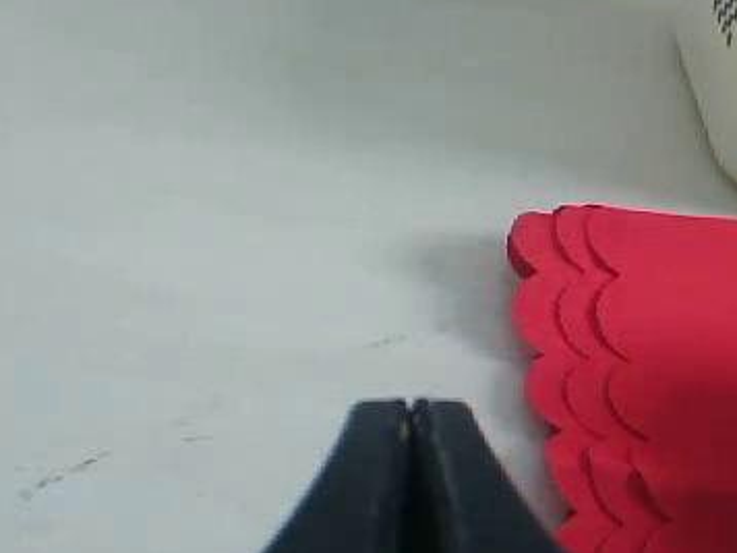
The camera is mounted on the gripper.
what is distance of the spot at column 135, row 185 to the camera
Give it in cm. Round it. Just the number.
45

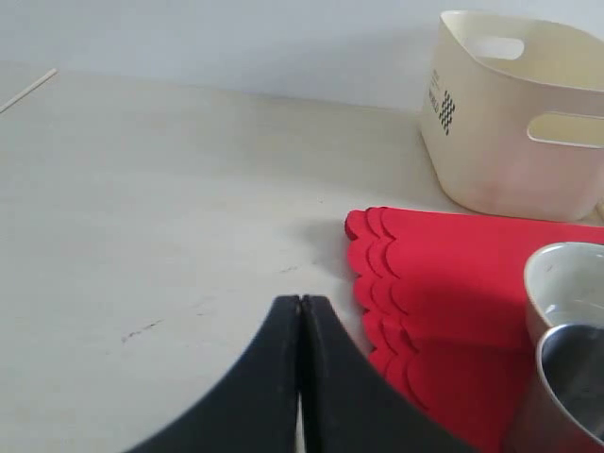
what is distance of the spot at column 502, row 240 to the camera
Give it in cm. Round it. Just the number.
42

